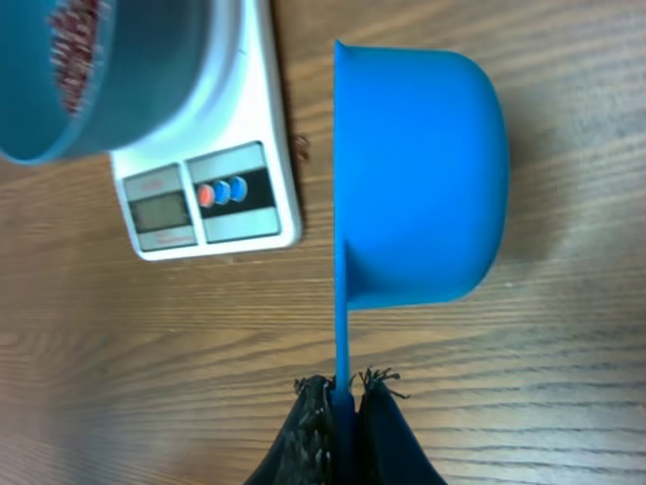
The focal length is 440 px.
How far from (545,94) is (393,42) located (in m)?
0.082

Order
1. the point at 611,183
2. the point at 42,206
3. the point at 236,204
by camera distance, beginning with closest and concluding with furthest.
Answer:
1. the point at 611,183
2. the point at 236,204
3. the point at 42,206

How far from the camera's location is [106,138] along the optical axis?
22.8cm

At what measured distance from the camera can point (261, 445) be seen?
0.309 meters

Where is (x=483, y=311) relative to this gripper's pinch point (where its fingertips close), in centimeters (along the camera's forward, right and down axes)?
(11.6, 7.2, 0.0)

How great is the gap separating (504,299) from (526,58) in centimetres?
11.1

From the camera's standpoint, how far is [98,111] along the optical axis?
20.5cm

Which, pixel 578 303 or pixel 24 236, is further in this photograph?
pixel 24 236

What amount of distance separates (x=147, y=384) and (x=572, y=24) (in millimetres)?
386

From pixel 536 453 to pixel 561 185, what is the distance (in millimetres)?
129

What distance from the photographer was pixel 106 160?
378 millimetres

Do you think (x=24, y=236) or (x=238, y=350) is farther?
(x=24, y=236)

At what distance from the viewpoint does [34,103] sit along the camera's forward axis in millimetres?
287

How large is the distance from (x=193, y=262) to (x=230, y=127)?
113 millimetres

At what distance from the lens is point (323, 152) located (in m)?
0.254

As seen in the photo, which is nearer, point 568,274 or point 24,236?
point 568,274

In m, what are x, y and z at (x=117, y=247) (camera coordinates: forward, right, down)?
(0.381, -0.172, 0.004)

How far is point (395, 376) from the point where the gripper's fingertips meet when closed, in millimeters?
157

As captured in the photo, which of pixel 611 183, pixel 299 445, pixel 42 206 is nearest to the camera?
pixel 299 445

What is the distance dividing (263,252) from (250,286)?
2.6 centimetres

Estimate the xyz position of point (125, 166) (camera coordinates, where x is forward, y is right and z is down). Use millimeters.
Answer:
(325, -141, -55)

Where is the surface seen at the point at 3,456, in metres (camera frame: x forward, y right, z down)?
(0.567, -0.391, 0.262)

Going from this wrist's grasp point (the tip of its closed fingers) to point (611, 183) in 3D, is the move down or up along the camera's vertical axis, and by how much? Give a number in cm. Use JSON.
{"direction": "up", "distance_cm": 5.9}

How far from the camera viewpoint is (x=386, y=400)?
78 millimetres

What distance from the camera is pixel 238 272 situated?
303 mm

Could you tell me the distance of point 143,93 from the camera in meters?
0.218

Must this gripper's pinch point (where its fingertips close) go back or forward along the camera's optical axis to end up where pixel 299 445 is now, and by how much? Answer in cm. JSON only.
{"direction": "back", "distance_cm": 3.0}
